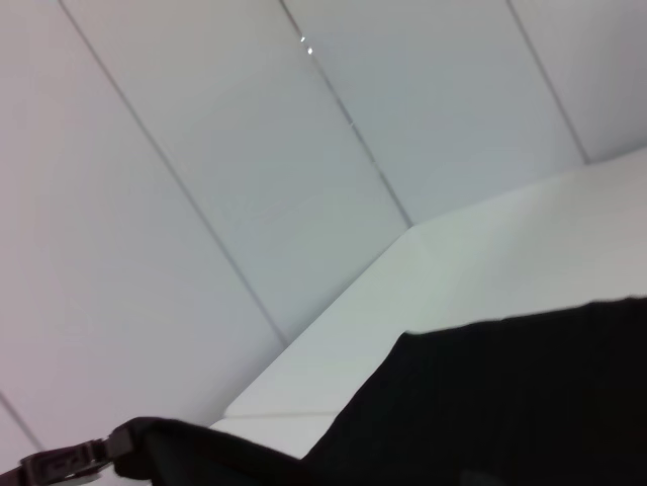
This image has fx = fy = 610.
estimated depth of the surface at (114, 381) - 92 cm
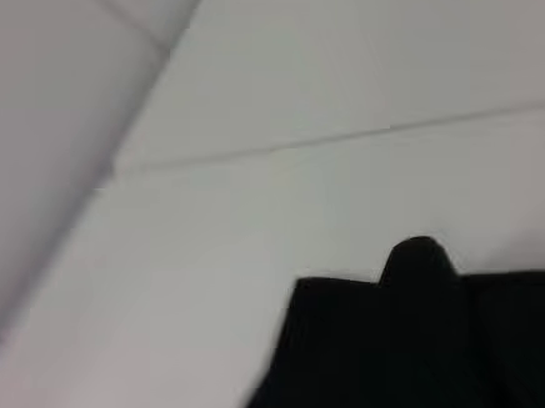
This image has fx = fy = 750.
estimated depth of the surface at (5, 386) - 76 cm
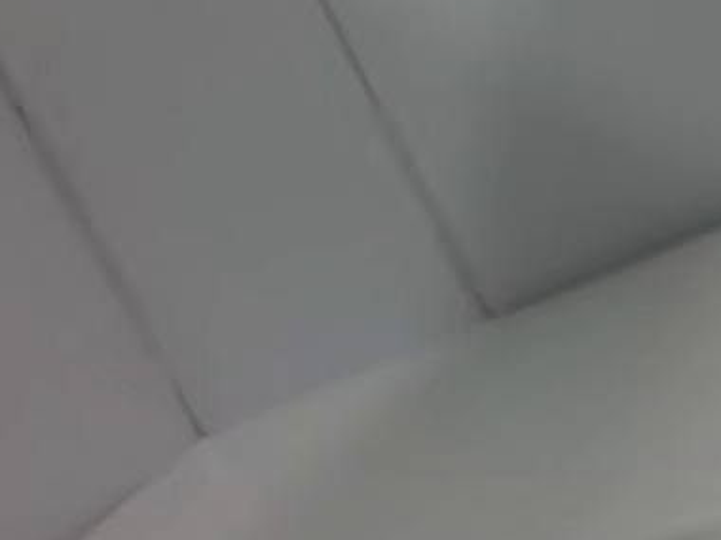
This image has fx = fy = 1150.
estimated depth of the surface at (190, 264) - 125 cm
